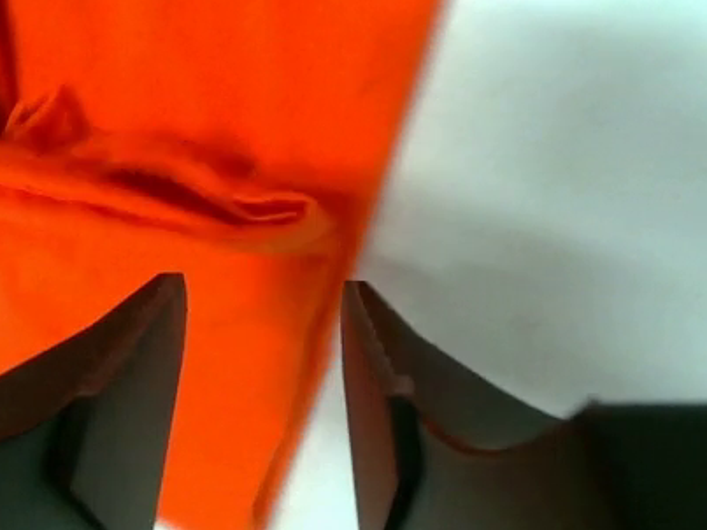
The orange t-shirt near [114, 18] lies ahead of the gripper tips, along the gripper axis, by eleven centimetres.
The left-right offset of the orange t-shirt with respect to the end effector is five centimetres to the left.
